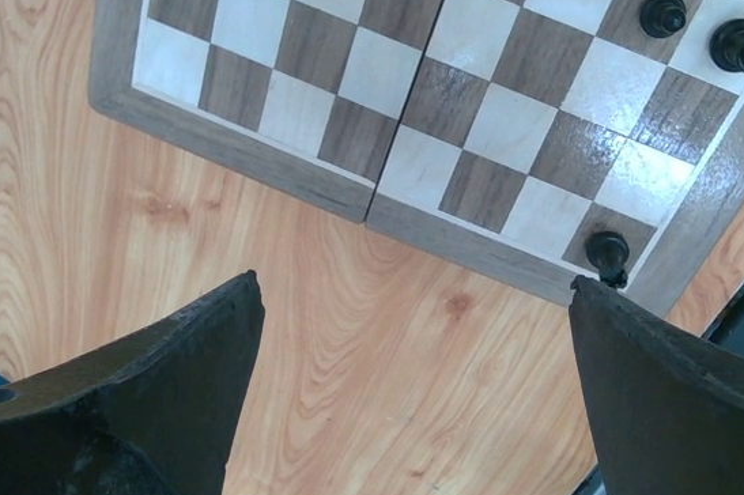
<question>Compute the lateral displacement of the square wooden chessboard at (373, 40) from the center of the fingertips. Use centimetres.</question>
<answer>left by 1.8 centimeters</answer>
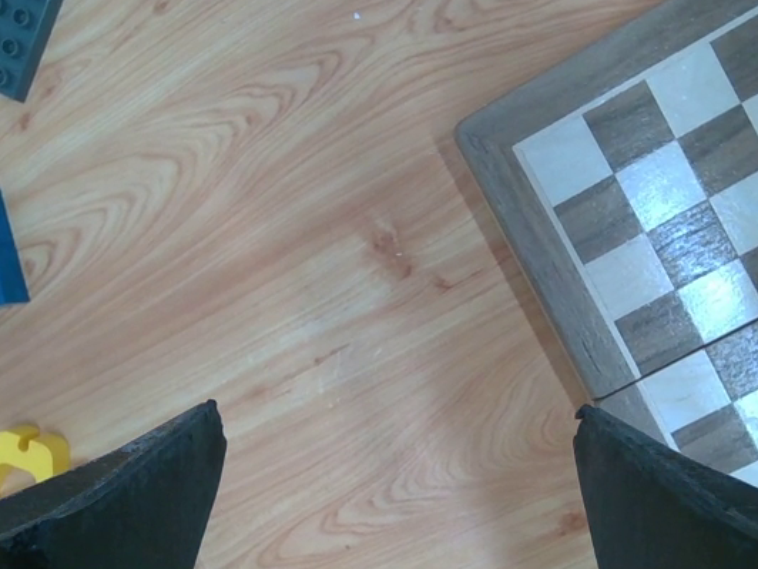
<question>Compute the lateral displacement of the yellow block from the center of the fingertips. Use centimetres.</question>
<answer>left by 20.1 centimeters</answer>
